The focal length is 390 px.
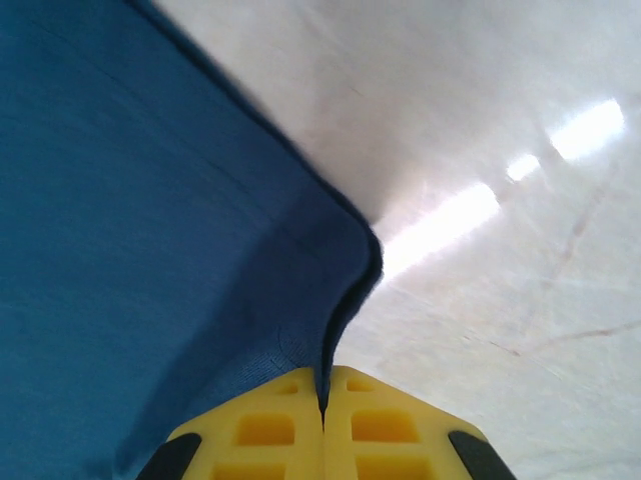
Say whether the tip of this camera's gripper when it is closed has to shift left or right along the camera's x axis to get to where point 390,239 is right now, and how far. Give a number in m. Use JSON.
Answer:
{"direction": "right", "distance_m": 0.021}

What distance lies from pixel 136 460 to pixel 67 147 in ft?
0.606

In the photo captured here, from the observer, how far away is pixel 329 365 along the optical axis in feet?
0.285

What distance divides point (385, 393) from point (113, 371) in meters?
0.159

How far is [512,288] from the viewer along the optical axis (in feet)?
0.402

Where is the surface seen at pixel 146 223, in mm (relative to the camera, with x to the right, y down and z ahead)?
(-59, -6, 138)

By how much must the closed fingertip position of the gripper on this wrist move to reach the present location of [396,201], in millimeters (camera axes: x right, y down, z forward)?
(22, -47, 20)

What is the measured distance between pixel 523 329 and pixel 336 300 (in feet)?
0.207

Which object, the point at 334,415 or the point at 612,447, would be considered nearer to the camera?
the point at 334,415

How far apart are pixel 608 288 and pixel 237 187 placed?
4.58 inches

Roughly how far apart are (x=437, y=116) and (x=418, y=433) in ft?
0.240

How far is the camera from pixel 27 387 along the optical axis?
202mm

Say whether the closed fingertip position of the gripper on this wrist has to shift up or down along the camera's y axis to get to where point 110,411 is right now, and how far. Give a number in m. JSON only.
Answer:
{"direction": "down", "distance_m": 0.054}

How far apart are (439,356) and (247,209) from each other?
8.7 cm

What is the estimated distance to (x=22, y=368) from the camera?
193 millimetres

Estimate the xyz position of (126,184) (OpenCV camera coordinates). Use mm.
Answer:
(-63, -19, 131)

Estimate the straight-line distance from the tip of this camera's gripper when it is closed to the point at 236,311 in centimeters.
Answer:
6.6

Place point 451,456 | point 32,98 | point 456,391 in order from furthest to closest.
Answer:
point 456,391, point 32,98, point 451,456

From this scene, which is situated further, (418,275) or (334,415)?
(418,275)

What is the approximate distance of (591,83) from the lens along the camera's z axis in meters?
0.089

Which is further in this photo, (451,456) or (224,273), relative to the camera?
(224,273)

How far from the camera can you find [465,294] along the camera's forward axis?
0.127 m

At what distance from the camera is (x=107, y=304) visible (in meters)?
0.163

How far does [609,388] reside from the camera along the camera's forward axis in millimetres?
138

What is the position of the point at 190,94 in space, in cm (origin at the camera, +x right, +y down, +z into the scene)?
(-3.5, -4.1, 11.0)

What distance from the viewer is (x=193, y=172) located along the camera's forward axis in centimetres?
12.4

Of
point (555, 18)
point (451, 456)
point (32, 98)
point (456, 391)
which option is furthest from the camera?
point (456, 391)
